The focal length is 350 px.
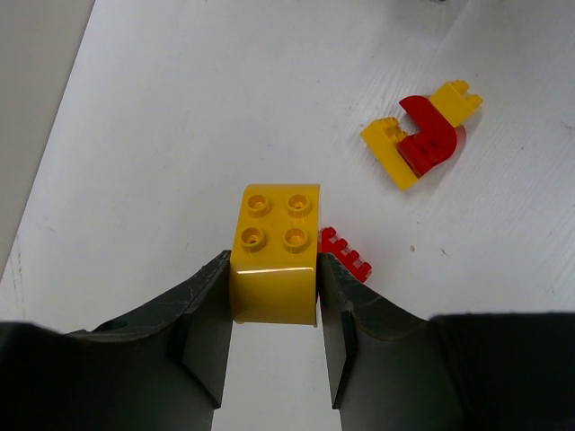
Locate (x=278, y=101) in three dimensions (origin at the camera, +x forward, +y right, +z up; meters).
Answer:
(0.366, -0.013, 0.124)

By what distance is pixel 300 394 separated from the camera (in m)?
0.38

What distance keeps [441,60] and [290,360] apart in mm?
329

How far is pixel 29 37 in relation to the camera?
1.345ft

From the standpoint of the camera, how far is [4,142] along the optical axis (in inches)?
17.56

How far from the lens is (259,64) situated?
0.37 metres

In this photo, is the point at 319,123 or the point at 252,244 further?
the point at 319,123

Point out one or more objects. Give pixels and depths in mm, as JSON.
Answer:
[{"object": "red lego", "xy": [346, 253], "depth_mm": 331}, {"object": "yellow brick", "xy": [274, 242], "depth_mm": 133}, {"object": "white table", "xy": [162, 135], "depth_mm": 420}]

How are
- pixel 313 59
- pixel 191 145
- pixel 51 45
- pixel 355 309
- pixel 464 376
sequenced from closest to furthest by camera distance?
1. pixel 464 376
2. pixel 355 309
3. pixel 313 59
4. pixel 191 145
5. pixel 51 45

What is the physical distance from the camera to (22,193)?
1.644ft

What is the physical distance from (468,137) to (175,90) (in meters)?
0.32

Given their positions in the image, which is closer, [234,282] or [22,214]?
[234,282]

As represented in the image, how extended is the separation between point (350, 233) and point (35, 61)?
17.11 inches

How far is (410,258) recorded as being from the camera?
1.077 feet

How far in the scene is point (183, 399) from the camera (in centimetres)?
7.5

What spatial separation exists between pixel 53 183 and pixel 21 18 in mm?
203

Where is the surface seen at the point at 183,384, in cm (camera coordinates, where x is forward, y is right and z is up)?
(7.5, -2.3, -3.5)

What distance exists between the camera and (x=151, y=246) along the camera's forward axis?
0.43m
